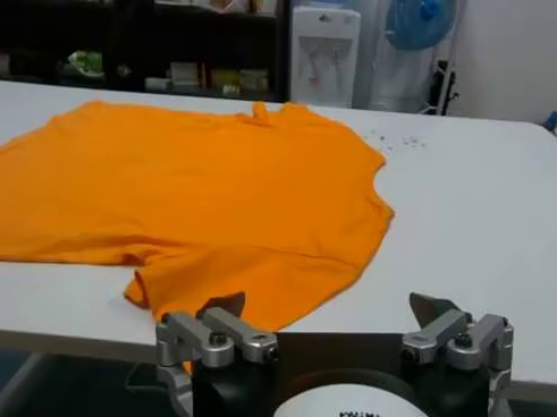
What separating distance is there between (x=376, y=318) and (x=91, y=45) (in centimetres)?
227.8

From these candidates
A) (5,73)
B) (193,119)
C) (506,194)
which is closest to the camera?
(506,194)

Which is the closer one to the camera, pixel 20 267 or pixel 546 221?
pixel 20 267

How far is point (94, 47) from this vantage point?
2072 mm

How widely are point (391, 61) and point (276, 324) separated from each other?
2016mm

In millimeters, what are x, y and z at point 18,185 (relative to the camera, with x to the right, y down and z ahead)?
(-309, -28, 470)

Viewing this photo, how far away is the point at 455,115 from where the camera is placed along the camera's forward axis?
2.106 meters

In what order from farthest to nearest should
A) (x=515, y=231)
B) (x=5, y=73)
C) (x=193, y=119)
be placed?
(x=5, y=73), (x=193, y=119), (x=515, y=231)

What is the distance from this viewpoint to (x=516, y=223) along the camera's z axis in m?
0.422

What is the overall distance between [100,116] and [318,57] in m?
1.249

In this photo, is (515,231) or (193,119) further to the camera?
(193,119)

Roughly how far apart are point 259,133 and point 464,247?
36.8 centimetres

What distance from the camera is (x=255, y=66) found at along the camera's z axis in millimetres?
2031

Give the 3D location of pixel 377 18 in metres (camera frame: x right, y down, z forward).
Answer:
(0.501, -0.963, 1.858)

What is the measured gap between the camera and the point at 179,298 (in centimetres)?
31.9

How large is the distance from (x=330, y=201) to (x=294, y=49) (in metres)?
1.403

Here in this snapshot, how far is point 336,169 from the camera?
0.524m

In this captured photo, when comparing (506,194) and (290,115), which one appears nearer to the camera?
(506,194)

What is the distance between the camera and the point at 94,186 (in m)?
0.473

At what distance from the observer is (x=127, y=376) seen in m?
0.993

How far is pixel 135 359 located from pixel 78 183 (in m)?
0.273

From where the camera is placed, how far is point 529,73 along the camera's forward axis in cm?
193.0

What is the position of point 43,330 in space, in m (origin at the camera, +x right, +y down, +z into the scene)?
(-0.179, 0.094, 0.299)
